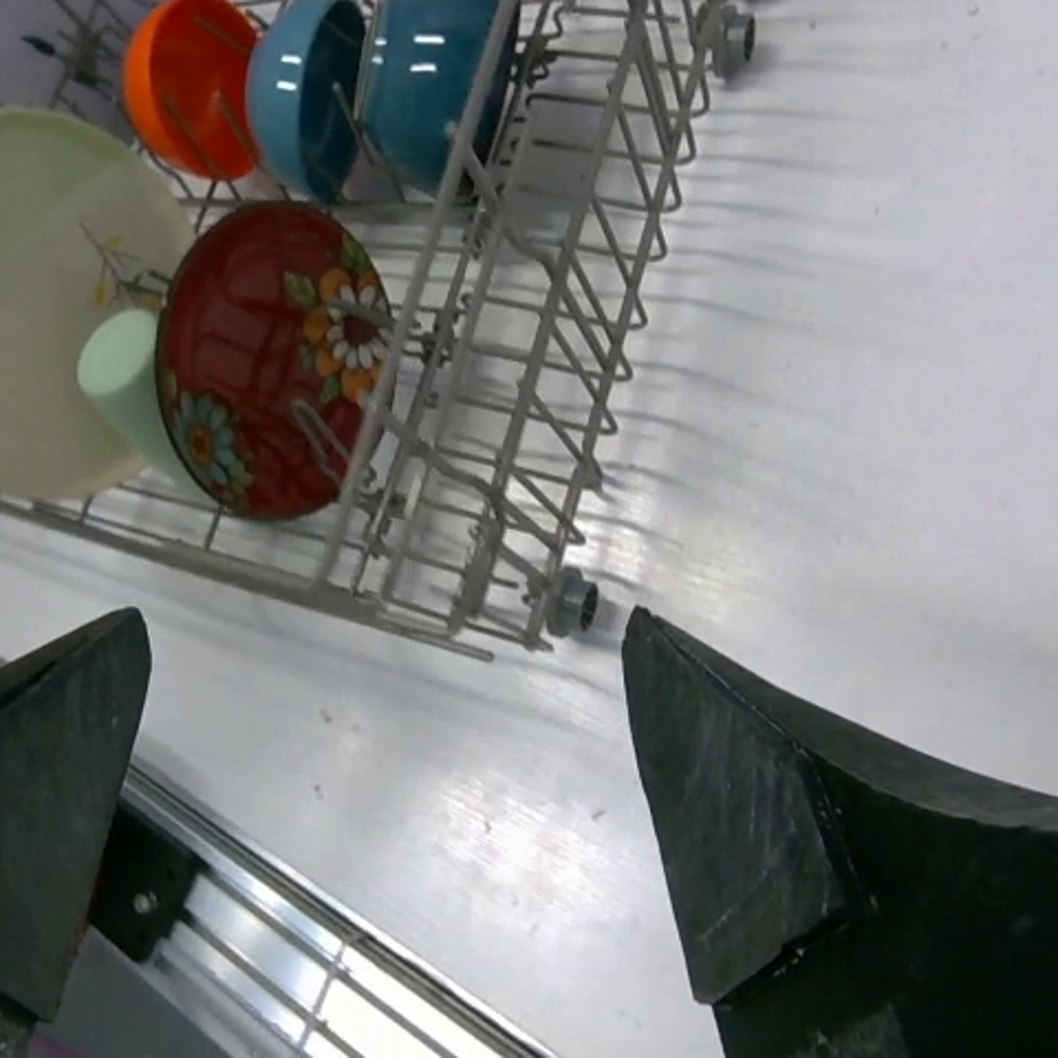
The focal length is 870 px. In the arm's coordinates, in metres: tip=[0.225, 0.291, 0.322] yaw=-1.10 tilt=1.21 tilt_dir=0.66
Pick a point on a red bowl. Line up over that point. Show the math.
Red bowl: pixel (265, 364)
Going straight down, the gripper lands at: (693, 731)
Offset right in the image: about -0.172 m
Offset up in the image: about 0.176 m
Image right, in the arm's axes = (cos(yaw), sin(yaw)) = (cos(-1.10), sin(-1.10)) = (0.454, -0.891)
Image up, in the arm's axes = (-sin(yaw), cos(yaw)) = (0.891, 0.454)
Move = offset right * image right + offset up * image up = -0.172 * (0.454, -0.891) + 0.176 * (0.891, 0.454) = (0.079, 0.233) m
New position = tip + move = (0.225, 0.291) + (0.079, 0.233) = (0.304, 0.524) m
Distance to move = sqrt(0.079^2 + 0.233^2) = 0.246 m
Already lined up (within 0.02 m)? 0.246 >= 0.02, so no
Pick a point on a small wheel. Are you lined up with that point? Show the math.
Small wheel: pixel (574, 596)
Going straight down, the gripper lands at: (693, 731)
Offset right in the image: about -0.044 m
Offset up in the image: about 0.063 m
Image right, in the arm's axes = (cos(yaw), sin(yaw)) = (cos(-1.10), sin(-1.10)) = (0.454, -0.891)
Image up, in the arm's axes = (-sin(yaw), cos(yaw)) = (0.891, 0.454)
Move = offset right * image right + offset up * image up = -0.044 * (0.454, -0.891) + 0.063 * (0.891, 0.454) = (0.036, 0.068) m
New position = tip + move = (0.225, 0.291) + (0.036, 0.068) = (0.261, 0.359) m
Distance to move = sqrt(0.036^2 + 0.068^2) = 0.077 m
Lined up (within 0.02 m)? 0.077 >= 0.02, so no
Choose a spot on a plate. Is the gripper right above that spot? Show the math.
Plate: pixel (5, 236)
Going straight down, the gripper lands at: (693, 731)
Offset right in the image: about -0.304 m
Offset up in the image: about 0.254 m
Image right, in the arm's axes = (cos(yaw), sin(yaw)) = (cos(-1.10), sin(-1.10)) = (0.454, -0.891)
Image up, in the arm's axes = (-sin(yaw), cos(yaw)) = (0.891, 0.454)
Move = offset right * image right + offset up * image up = -0.304 * (0.454, -0.891) + 0.254 * (0.891, 0.454) = (0.088, 0.386) m
New position = tip + move = (0.225, 0.291) + (0.088, 0.386) = (0.313, 0.677) m
Distance to move = sqrt(0.088^2 + 0.386^2) = 0.396 m
Lined up (within 0.02 m)? 0.396 >= 0.02, so no
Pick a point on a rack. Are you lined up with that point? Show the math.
Rack: pixel (446, 545)
Going straight down, the gripper lands at: (693, 731)
Offset right in the image: about -0.129 m
Offset up in the image: about 0.108 m
Image right, in the arm's axes = (cos(yaw), sin(yaw)) = (cos(-1.10), sin(-1.10)) = (0.454, -0.891)
Image up, in the arm's axes = (-sin(yaw), cos(yaw)) = (0.891, 0.454)
Move = offset right * image right + offset up * image up = -0.129 * (0.454, -0.891) + 0.108 * (0.891, 0.454) = (0.038, 0.164) m
New position = tip + move = (0.225, 0.291) + (0.038, 0.164) = (0.263, 0.455) m
Distance to move = sqrt(0.038^2 + 0.164^2) = 0.168 m
Lined up (within 0.02 m)? 0.168 >= 0.02, so no
